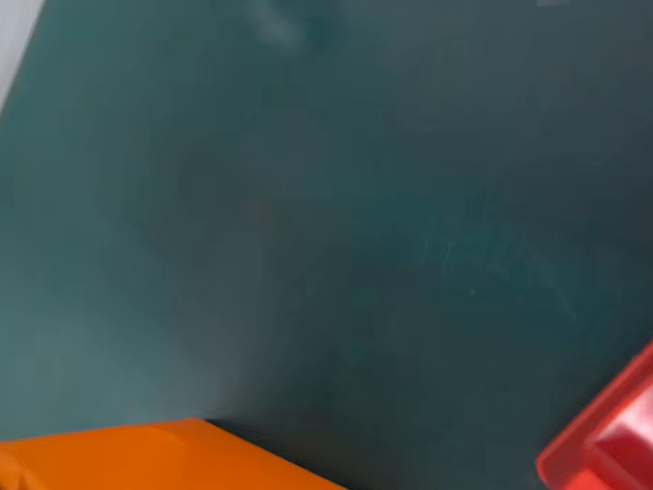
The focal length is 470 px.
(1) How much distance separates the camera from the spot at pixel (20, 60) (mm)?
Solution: 507 mm
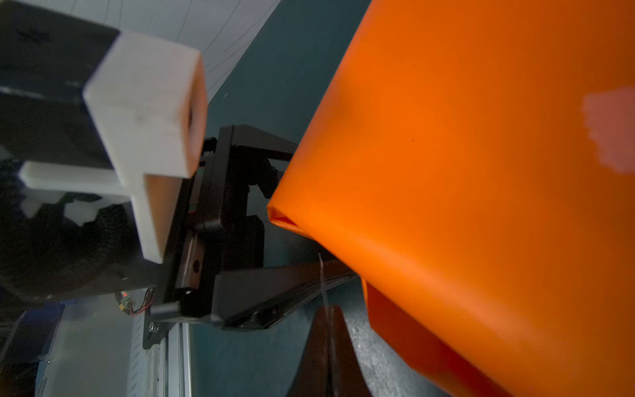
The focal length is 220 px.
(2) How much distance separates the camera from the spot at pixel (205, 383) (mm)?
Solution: 205 mm
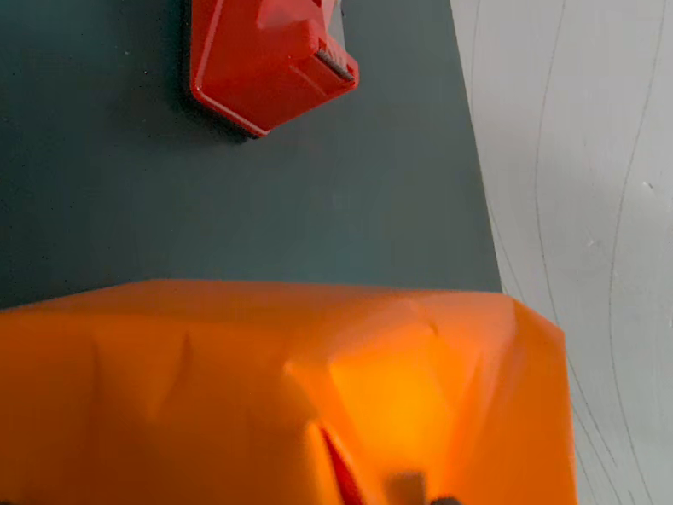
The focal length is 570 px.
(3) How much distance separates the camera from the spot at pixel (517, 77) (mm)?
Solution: 744 mm
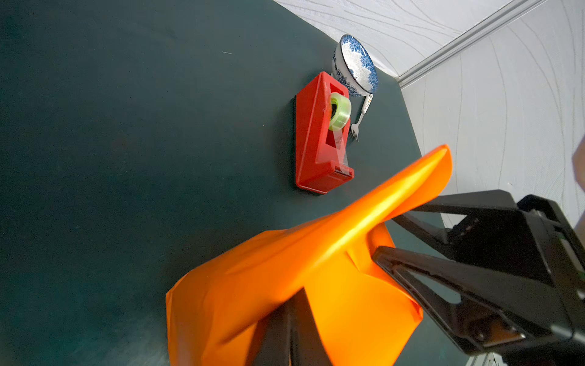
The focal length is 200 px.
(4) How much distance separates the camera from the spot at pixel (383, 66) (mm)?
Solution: 645 mm
